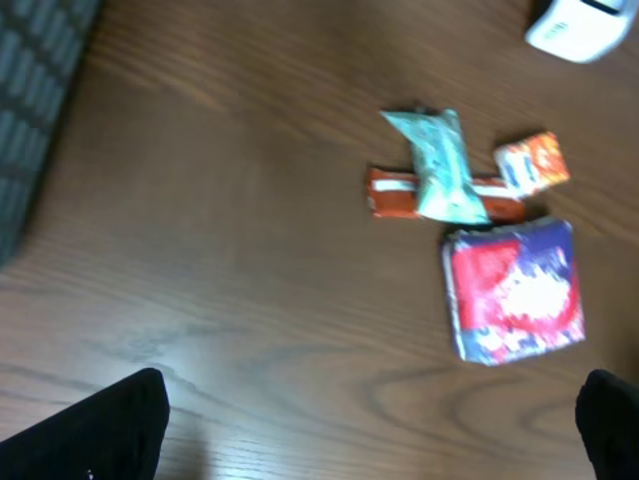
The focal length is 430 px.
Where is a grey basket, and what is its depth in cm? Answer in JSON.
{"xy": [12, 40], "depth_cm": 22.8}
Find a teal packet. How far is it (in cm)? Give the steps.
Position in the image: (450, 204)
Edge pixels: (419, 113), (452, 222)
Apparent span = √((452 − 419)² + (222 − 113)²) = 114 px
True span ≈ 10.5 cm
Depth = focal length × true span / apparent span = 430 × 10.5 / 114 = 39.6 cm
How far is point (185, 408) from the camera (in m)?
0.373
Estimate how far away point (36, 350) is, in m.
0.339
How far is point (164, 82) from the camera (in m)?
0.368
